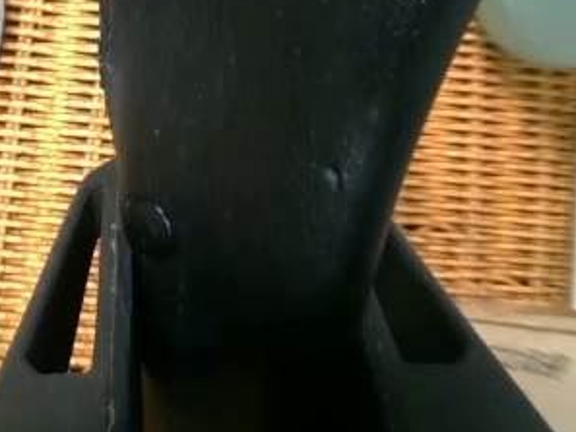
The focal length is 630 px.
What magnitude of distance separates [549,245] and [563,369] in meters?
0.10

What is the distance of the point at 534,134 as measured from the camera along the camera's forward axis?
10.33 inches

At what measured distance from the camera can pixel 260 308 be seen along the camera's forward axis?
0.08 meters

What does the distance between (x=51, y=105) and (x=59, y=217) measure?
0.04m

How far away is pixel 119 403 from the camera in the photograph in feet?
0.23

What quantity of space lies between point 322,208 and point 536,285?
0.21 metres

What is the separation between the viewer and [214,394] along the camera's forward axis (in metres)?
0.09

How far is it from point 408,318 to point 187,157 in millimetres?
42

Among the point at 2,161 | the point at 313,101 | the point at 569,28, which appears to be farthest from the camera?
the point at 569,28

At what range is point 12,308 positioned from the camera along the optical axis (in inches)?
7.80

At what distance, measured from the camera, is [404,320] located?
93mm

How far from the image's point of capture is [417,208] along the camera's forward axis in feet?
0.81

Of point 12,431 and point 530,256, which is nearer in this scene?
point 12,431

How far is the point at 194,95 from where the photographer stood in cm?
6.4

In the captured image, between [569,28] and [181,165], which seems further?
[569,28]

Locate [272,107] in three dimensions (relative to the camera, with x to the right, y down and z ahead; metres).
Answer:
(-0.002, -0.011, 0.063)

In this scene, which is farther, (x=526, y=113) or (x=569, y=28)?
(x=526, y=113)

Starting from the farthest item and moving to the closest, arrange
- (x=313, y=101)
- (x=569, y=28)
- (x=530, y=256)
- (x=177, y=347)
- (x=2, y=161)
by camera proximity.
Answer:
1. (x=530, y=256)
2. (x=569, y=28)
3. (x=2, y=161)
4. (x=177, y=347)
5. (x=313, y=101)

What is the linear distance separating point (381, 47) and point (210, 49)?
0.63 inches

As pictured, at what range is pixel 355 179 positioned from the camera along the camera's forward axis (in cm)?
6.7

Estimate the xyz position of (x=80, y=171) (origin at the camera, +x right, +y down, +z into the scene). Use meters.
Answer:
(-0.072, -0.015, 0.209)

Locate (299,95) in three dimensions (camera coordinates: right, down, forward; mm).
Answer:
(1, -12, 62)
